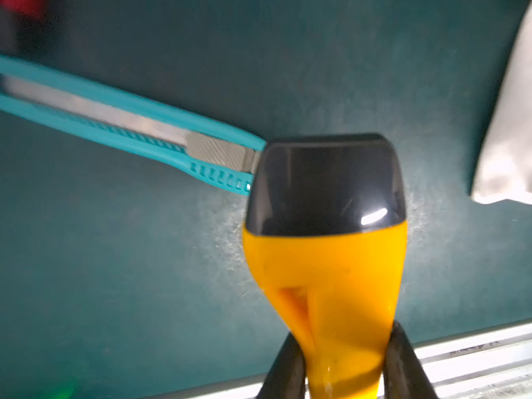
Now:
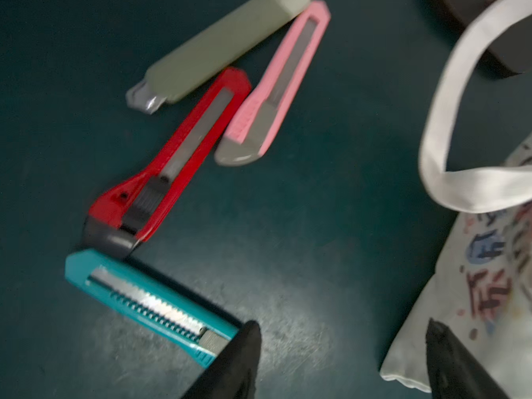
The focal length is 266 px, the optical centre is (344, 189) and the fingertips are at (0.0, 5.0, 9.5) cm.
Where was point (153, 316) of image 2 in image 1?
[109, 127]
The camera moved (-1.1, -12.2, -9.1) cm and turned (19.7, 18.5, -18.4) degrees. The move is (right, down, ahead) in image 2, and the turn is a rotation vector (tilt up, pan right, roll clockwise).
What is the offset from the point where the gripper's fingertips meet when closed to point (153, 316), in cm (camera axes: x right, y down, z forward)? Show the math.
In image 1: (109, 127)
Lens distortion: small
With the camera's turn undone = (109, 127) rotated by (-19.7, -18.5, 18.4) degrees = (-41, 101)
Shift in y = 101 - 316 = -215 px
Pixels from centre = 101 - 189 = -88 px
Depth = (focal length · move down - pixels from centre · move ahead) / shift = (266 · (-12.2) - (-88) · (-9.1)) / (-215) = (-3245.2 - 800.8) / (-215) = -4046 / (-215) = 18.8 cm
Right of the camera ≈ -13.5 cm
Down from the camera ≈ 8.4 cm
From the fingertips = (right, down, depth) - fingertips = (-13.5, 8.4, 18.8) - (0.0, 5.0, 9.5) = (-13.5, 3.4, 9.3) cm
Would the fingertips close on that exact spot? no
